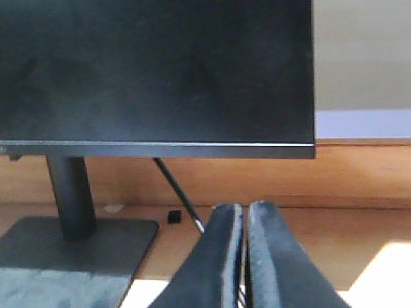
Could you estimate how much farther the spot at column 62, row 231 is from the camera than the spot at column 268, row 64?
21.8 centimetres

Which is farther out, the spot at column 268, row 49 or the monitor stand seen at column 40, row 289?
the monitor stand seen at column 40, row 289

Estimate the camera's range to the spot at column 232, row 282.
8.7 centimetres

